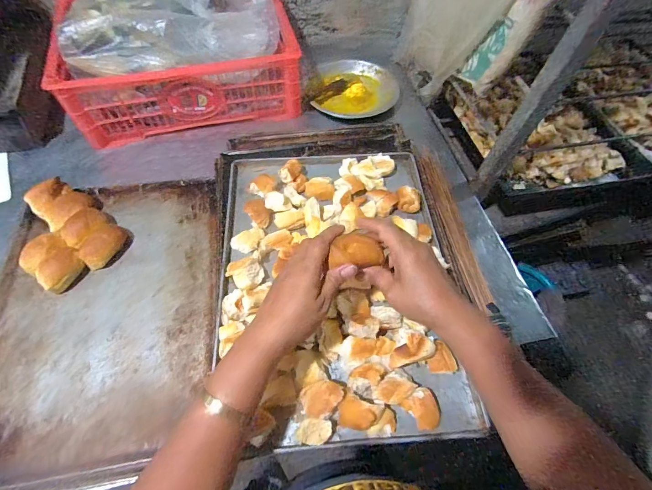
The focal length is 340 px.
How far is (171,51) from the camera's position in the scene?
0.620 meters

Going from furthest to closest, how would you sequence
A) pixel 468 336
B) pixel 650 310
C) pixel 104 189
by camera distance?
pixel 650 310 → pixel 104 189 → pixel 468 336

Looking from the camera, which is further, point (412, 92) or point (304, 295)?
point (412, 92)

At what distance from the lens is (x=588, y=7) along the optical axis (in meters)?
0.413

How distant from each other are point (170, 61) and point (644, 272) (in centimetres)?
194.5

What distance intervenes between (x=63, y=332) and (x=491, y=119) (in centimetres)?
91.1

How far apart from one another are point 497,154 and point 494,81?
12.5 cm

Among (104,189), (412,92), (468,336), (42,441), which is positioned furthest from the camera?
(412,92)

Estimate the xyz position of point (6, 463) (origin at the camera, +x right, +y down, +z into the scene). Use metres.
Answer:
(-0.391, 0.267, 0.413)

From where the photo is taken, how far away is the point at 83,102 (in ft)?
1.950

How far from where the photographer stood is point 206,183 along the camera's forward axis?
0.655 metres

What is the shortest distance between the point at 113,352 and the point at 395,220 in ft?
1.490

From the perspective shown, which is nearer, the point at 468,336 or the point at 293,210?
the point at 468,336

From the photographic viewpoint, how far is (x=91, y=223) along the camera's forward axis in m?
0.558

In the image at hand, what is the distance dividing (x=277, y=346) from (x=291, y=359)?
99mm

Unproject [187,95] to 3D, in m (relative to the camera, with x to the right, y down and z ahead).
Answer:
(-0.271, -0.291, 0.660)

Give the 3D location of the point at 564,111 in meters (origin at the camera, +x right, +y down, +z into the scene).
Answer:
(0.560, -0.313, 0.792)

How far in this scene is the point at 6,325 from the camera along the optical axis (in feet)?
1.628

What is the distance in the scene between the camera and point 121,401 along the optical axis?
453 mm

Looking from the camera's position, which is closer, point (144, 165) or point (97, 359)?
point (97, 359)

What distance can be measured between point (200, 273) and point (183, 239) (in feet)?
0.248

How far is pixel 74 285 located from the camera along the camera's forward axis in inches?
20.80

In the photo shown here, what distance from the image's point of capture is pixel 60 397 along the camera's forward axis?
452 mm
